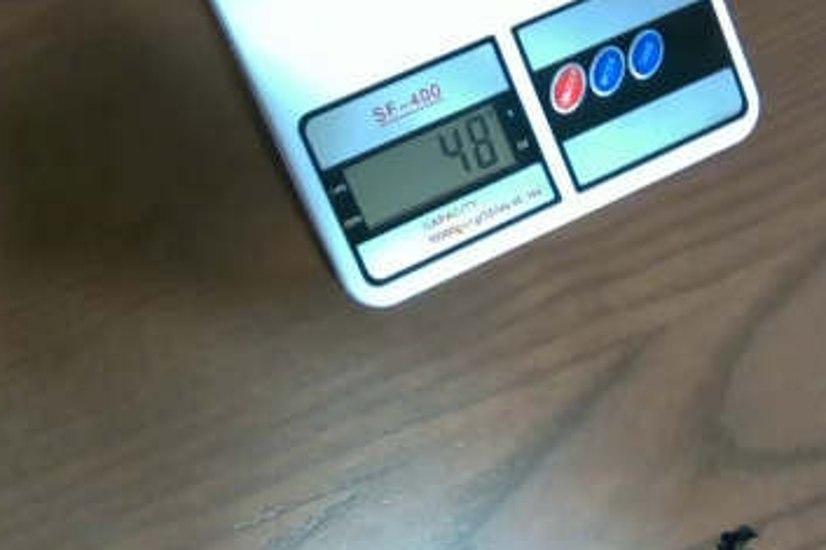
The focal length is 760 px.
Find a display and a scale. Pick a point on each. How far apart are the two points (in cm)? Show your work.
Display: at (457, 150), depth ≈ 23.1 cm
Scale: at (490, 47), depth ≈ 23.2 cm
Gap in the image plane ≈ 3.3 cm
Depth gap = 23.2 - 23.1 = 0.1 cm
Straight-line distance = sqrt(gap in the image plane^2 + depth gap^2) = sqrt(3.3^2 + 0.1^2) = 3.3 cm
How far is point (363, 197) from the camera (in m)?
0.227
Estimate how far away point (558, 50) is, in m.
0.235
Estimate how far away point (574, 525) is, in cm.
24.8
